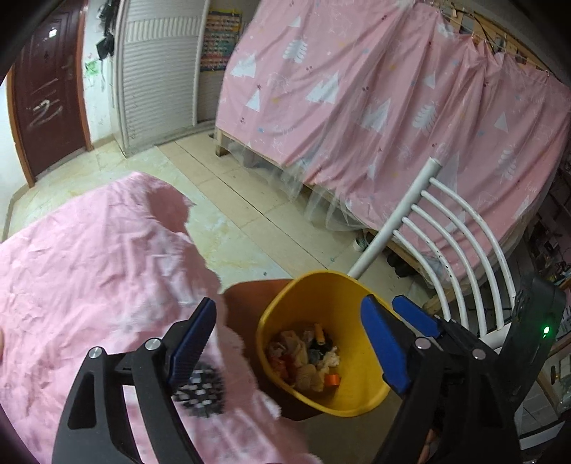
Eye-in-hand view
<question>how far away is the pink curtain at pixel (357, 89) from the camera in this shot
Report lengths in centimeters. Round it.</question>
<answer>87 cm.</answer>
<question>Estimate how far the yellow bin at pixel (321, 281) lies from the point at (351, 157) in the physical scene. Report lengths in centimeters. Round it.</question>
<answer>92 cm.</answer>
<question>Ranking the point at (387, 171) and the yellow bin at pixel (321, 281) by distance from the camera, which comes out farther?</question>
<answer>The point at (387, 171).</answer>
